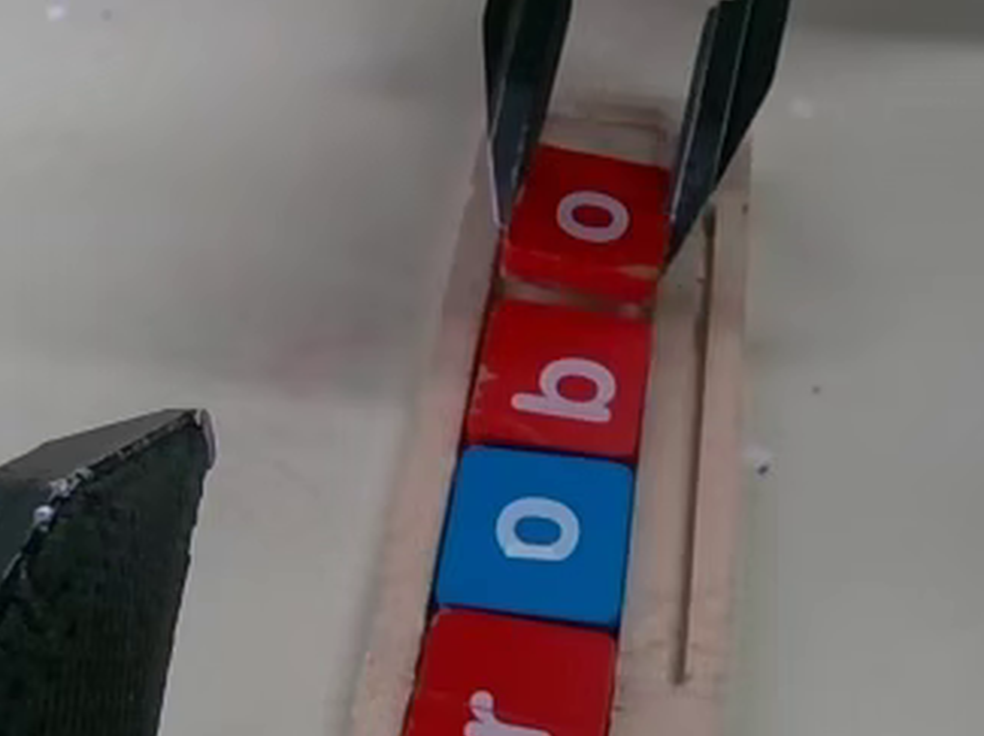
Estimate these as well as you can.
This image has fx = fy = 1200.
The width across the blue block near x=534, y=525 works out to 31 mm.
